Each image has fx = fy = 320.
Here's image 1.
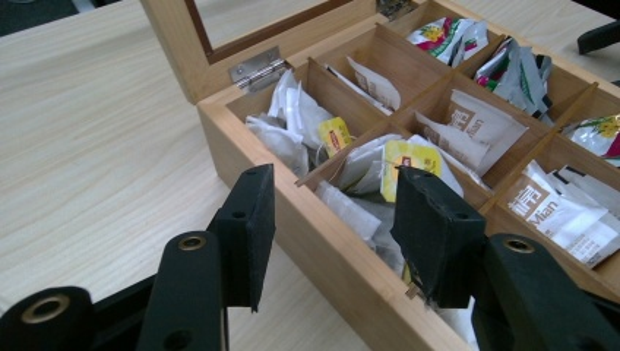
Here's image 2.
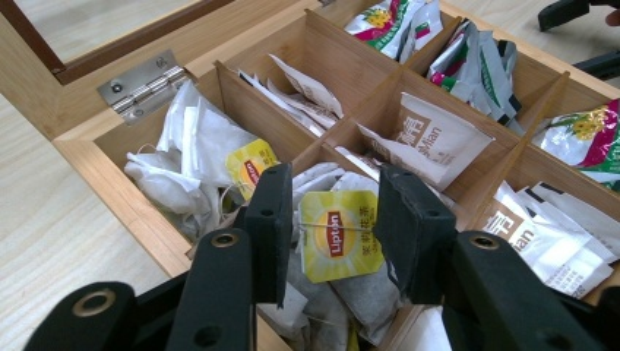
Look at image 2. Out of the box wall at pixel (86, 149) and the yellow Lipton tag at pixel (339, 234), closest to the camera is the yellow Lipton tag.
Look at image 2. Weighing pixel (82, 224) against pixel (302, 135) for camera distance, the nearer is pixel (302, 135).
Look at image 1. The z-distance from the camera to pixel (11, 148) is 25cm.
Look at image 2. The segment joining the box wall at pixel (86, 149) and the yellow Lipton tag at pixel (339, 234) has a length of 11cm.
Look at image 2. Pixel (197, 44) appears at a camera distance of 16cm.
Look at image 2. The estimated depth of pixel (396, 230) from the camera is 8cm.
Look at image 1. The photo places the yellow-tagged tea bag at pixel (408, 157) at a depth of 15cm.
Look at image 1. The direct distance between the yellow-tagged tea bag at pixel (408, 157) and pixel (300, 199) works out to 5cm.
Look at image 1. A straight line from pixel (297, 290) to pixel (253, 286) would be 14cm long.
